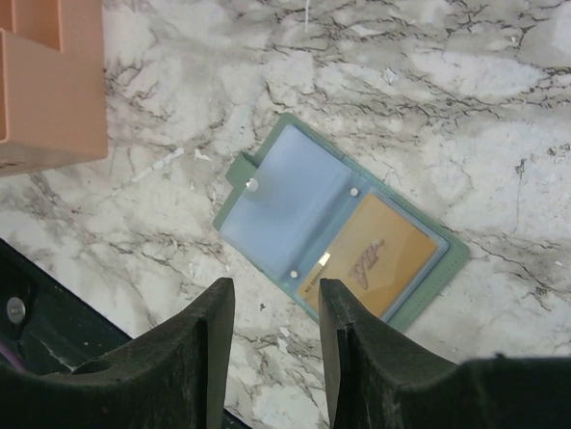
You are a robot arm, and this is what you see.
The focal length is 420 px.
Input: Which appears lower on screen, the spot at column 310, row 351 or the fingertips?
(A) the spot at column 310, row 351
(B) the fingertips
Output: (A) the spot at column 310, row 351
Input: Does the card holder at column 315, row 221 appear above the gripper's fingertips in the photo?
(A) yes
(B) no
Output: (A) yes
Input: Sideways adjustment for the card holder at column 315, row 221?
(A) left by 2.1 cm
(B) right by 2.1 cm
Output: (B) right by 2.1 cm
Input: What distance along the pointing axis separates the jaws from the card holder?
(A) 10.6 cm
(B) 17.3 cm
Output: (A) 10.6 cm
